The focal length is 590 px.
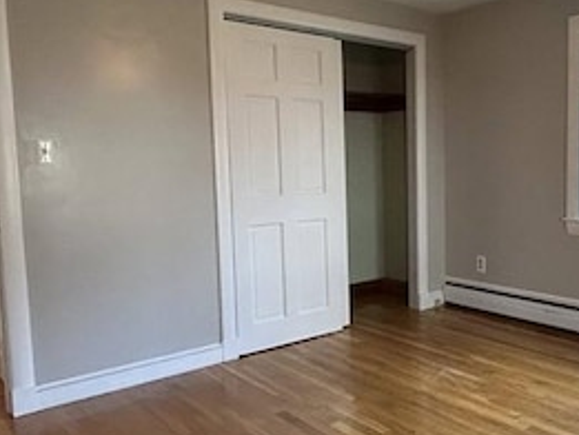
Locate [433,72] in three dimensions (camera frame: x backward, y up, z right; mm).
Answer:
(-4718, 1198, 1217)

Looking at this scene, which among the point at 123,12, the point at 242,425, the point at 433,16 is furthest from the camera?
the point at 433,16

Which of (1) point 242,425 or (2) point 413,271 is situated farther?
(2) point 413,271

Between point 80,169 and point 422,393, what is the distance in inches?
84.7

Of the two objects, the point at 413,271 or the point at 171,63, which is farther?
the point at 413,271

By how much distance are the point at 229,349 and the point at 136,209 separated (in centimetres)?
104

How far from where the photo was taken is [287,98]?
160 inches

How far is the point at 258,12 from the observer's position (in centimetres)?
383

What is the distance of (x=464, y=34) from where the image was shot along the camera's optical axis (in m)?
4.53

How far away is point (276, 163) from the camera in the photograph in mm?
4061

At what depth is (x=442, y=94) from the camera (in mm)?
4766

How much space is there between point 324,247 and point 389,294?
1.40 m

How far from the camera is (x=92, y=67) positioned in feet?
11.2

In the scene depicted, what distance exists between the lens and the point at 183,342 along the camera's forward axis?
12.3 ft

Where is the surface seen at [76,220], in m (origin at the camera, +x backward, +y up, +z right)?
(-3.42, -0.02, -1.05)

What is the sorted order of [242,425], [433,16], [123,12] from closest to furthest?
1. [242,425]
2. [123,12]
3. [433,16]

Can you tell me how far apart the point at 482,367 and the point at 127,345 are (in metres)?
2.03

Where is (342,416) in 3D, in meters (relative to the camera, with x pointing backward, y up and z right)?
(-2.90, -0.97, 0.29)

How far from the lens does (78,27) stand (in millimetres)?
3356

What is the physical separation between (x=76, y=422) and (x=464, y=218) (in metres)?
3.05

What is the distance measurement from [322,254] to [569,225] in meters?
1.77

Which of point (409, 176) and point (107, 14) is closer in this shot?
point (107, 14)

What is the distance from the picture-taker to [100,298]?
11.5ft
